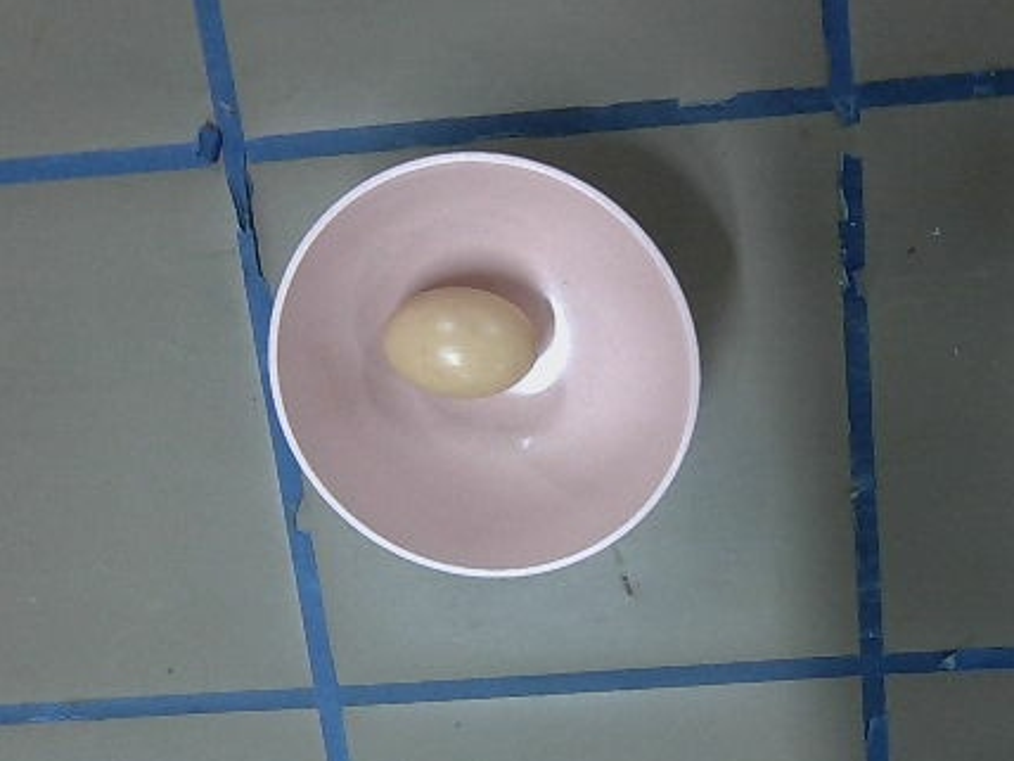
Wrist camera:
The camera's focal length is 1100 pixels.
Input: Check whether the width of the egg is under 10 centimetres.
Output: Yes.
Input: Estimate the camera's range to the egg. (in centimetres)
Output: Estimated at 39.9 centimetres.
